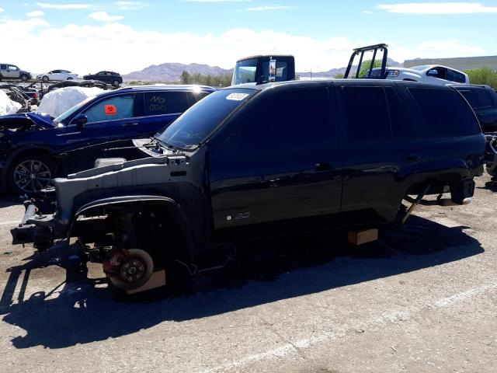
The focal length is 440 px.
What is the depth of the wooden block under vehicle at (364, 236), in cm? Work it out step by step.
Opposite edges: (347, 239), (378, 235)
Actual span ≈ 36.0 cm
Apparent span = √((378 − 347)² + (239 − 235)²) = 31 px
Depth = focal length × actual span / apparent span = 440 × 36.0 / 31 = 511.0 cm
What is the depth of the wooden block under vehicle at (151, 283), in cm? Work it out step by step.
Opposite edges: (127, 292), (166, 280)
Actual span ≈ 38.3 cm
Apparent span = √((166 − 127)² + (292 − 280)²) = 41 px
Depth = focal length × actual span / apparent span = 440 × 38.3 / 41 = 411.0 cm
